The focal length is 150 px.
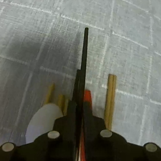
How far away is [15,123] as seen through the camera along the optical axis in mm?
133

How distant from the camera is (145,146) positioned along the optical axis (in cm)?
6.7

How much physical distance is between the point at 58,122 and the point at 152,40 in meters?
0.183

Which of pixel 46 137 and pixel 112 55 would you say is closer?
pixel 46 137

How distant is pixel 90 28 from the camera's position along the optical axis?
175mm

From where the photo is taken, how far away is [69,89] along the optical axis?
154 millimetres

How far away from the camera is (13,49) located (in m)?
0.148

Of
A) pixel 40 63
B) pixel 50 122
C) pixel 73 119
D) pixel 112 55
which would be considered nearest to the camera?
pixel 73 119

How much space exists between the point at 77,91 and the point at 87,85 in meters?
0.020

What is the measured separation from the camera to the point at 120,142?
7.2cm

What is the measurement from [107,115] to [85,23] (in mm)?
114

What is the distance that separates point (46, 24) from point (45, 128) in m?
0.116

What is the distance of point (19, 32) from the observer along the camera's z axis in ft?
0.501

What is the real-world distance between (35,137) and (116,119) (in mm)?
90

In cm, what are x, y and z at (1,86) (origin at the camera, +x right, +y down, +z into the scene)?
(-8.2, 0.8, 13.7)

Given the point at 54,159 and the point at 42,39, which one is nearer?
the point at 54,159

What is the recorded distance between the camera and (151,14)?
0.210 m

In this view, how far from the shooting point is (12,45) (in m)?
0.148

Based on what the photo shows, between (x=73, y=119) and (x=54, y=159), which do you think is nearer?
(x=54, y=159)

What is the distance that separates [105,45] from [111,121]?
9.0 cm

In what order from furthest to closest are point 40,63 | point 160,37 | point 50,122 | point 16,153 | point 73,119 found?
1. point 160,37
2. point 40,63
3. point 50,122
4. point 73,119
5. point 16,153

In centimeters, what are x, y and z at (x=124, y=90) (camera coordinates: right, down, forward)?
(5.2, 1.2, 16.9)

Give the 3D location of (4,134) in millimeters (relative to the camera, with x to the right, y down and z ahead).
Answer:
(-77, 56, 128)
